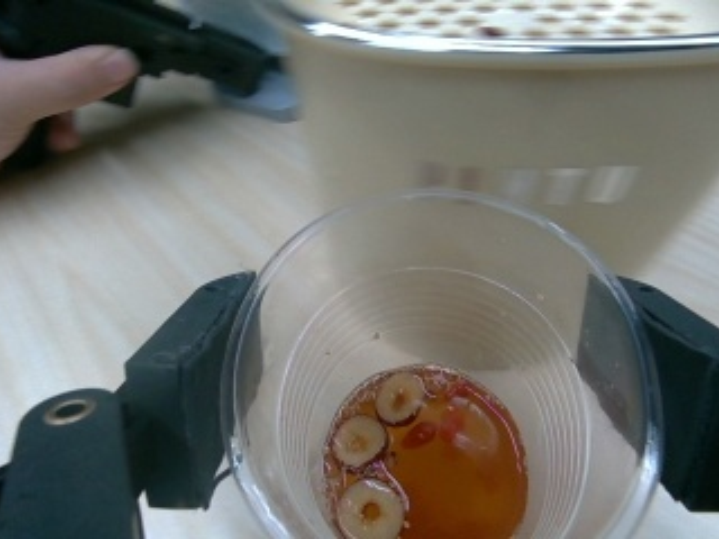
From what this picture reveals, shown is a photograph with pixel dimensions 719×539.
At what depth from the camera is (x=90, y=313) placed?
216 mm

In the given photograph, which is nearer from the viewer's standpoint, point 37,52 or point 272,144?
point 37,52

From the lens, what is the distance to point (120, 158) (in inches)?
11.18

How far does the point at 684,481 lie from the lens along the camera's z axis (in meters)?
0.069

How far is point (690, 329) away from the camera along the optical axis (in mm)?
73

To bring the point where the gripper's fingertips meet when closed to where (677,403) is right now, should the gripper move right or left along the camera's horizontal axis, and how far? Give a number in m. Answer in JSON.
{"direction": "right", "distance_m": 0.034}

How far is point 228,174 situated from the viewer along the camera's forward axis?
0.887 ft

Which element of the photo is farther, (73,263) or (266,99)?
(266,99)

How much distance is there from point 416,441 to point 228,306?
0.130ft

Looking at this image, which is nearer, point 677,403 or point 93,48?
point 677,403

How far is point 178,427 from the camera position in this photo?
0.222ft

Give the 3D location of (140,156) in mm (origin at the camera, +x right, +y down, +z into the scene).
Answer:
(-125, -65, 284)

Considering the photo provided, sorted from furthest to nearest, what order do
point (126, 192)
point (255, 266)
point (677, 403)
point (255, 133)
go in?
1. point (255, 133)
2. point (126, 192)
3. point (255, 266)
4. point (677, 403)

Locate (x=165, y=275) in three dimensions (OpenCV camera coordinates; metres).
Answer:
(-0.089, 0.003, 0.227)

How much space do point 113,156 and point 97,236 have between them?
65 millimetres

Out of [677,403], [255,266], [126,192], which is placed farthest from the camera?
[126,192]

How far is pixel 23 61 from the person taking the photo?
22.6 cm

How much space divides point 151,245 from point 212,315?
17.6 cm

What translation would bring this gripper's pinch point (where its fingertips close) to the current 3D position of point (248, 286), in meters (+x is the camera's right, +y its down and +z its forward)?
(-0.034, -0.003, -0.019)

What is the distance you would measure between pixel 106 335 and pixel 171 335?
0.510 ft

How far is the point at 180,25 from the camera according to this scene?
0.864 ft

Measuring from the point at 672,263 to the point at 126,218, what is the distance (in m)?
0.264

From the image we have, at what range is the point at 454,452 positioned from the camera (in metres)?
0.080

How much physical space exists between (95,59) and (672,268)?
0.283 meters

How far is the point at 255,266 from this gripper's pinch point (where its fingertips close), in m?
0.131

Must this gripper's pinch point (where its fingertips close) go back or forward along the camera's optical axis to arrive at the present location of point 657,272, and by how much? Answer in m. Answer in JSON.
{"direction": "forward", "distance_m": 0.101}

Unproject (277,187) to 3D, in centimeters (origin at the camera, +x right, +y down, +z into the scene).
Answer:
(-4.3, -4.4, 26.1)
